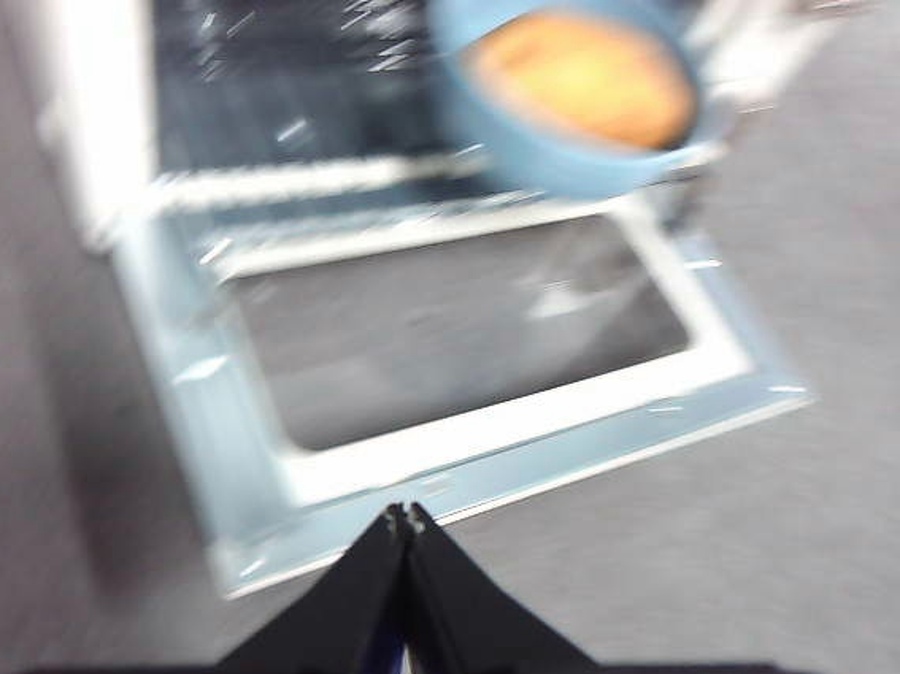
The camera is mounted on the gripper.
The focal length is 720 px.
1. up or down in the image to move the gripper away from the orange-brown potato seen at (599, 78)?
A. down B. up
A.
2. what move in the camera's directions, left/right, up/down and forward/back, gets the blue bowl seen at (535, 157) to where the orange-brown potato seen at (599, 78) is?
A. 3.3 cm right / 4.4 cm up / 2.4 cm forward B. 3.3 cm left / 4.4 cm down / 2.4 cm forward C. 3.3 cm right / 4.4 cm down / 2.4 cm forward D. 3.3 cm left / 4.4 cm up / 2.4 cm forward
A.
